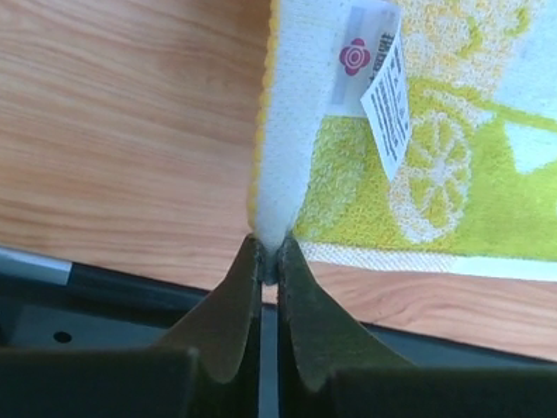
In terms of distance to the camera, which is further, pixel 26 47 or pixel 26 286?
pixel 26 286

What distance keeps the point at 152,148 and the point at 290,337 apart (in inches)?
3.78

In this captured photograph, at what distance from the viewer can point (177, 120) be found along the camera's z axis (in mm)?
159

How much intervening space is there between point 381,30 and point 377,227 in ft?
0.22

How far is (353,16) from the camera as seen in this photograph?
0.14 meters

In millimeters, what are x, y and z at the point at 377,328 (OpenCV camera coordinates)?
(40, 48, 226)

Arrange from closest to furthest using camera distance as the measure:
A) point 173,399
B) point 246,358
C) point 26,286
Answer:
1. point 173,399
2. point 246,358
3. point 26,286

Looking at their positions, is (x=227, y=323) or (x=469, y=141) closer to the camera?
(x=227, y=323)

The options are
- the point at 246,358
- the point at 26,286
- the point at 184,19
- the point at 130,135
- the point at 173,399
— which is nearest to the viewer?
the point at 173,399

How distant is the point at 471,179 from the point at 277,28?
0.278 feet

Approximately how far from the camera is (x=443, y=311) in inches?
8.80

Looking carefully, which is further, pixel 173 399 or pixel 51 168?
pixel 51 168

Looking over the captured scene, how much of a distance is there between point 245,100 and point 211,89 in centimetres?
1.0

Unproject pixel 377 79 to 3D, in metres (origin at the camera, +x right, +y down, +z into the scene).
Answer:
(0.027, -0.035, 0.148)

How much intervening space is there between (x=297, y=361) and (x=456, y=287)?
0.16m

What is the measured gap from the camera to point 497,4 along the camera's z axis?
0.473 ft

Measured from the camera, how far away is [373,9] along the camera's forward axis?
140mm

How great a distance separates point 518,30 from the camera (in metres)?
0.15

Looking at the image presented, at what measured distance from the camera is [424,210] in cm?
18.3

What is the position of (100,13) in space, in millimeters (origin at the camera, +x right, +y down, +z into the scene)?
(-46, -50, 137)

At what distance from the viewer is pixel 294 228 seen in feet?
0.59

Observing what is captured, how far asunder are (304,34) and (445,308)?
5.30 inches

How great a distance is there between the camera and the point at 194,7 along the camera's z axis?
139mm
